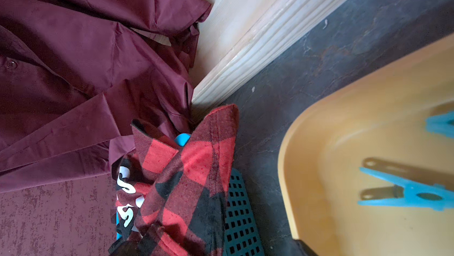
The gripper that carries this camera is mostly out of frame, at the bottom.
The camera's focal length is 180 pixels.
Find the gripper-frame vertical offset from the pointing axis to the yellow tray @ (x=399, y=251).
4.2 cm down
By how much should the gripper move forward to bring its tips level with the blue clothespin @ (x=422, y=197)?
about 4.0 cm
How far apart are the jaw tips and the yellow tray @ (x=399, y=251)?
about 15.5 cm
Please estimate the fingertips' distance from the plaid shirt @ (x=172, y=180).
about 9.8 cm
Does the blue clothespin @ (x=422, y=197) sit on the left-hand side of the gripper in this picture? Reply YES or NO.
NO
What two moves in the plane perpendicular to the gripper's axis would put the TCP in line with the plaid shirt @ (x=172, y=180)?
3.9 cm to the left; 2.1 cm down
